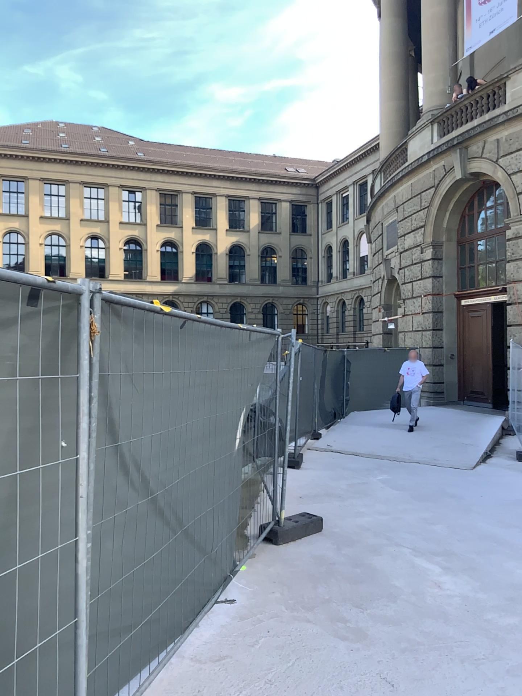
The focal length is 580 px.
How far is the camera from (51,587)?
2.40 meters

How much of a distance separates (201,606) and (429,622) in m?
1.49

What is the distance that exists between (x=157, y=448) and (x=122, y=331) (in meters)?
1.00

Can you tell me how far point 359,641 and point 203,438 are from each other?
1597mm

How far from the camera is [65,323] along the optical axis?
214cm

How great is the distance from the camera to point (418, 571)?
4637mm

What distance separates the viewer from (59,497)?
241 centimetres

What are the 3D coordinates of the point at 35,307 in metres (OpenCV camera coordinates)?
(-0.76, -0.11, 1.96)

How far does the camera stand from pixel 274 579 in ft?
14.4

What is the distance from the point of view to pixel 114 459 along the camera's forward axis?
263 cm

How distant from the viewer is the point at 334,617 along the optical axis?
381 cm

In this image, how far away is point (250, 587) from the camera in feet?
13.8

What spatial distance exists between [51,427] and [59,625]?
0.85 m

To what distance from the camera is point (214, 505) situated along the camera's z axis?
4254 mm

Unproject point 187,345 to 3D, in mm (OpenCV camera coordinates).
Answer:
(-432, 29, 3473)

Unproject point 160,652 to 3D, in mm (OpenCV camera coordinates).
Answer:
(-539, 1693, 3152)
